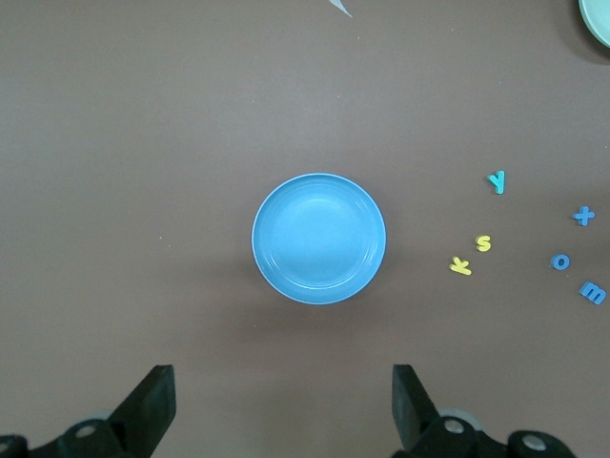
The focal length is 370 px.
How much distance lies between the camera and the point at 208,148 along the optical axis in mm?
546

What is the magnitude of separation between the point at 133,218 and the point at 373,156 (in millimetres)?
374

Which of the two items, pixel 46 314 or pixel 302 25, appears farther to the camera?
pixel 46 314

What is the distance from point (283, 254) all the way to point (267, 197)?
0.093m

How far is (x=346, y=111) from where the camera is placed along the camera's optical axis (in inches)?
21.26

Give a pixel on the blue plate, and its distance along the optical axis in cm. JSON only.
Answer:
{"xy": [319, 239], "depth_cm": 56.5}

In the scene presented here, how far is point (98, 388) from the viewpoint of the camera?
60.5cm

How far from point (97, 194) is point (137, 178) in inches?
2.61

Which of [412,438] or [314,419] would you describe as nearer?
[412,438]

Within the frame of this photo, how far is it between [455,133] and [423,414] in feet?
1.683

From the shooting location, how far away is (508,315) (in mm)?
595

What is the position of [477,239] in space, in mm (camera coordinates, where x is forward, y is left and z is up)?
(572, -263, -9)

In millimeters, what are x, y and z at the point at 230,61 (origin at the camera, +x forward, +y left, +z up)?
(526, 111, 246)

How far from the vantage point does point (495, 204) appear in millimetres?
566

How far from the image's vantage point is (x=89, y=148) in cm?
54.3

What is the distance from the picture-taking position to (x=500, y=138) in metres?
0.550

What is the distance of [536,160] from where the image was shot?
0.556 m

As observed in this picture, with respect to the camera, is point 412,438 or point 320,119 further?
point 320,119
